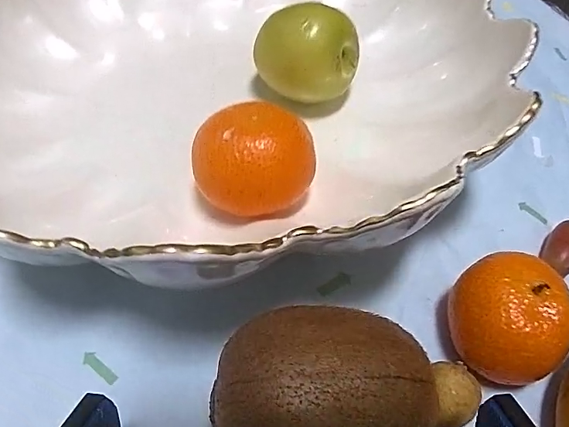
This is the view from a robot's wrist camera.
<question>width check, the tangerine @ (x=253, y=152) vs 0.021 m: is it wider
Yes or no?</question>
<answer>yes</answer>
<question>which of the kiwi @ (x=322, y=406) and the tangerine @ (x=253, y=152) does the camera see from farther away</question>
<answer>the tangerine</answer>
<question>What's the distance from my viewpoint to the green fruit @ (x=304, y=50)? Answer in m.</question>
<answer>0.185 m</answer>
